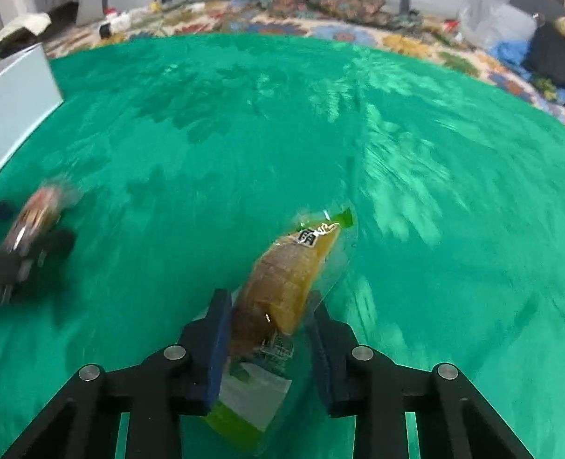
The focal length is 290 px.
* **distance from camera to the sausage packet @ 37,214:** 14.1cm.
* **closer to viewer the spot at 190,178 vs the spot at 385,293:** The spot at 385,293.
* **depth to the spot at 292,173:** 19.9cm.
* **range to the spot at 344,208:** 18.2cm.
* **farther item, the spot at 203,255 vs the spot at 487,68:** The spot at 487,68.
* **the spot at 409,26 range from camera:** 63.5cm.
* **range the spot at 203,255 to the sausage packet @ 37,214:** 12.1cm.
